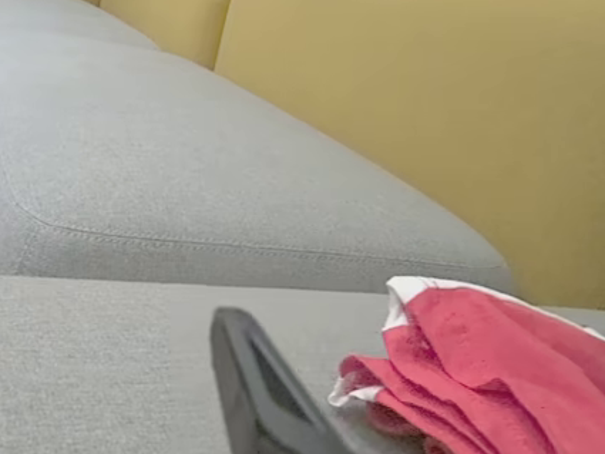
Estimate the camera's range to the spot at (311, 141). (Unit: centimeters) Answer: roughly 101.2 centimeters
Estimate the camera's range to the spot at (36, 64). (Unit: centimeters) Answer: roughly 105.1 centimeters
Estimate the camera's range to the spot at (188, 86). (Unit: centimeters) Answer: roughly 118.7 centimeters
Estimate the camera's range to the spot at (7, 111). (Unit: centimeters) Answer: roughly 81.8 centimeters
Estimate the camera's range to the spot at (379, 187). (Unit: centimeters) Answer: roughly 88.5 centimeters
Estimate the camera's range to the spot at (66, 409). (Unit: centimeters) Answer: roughly 26.2 centimeters
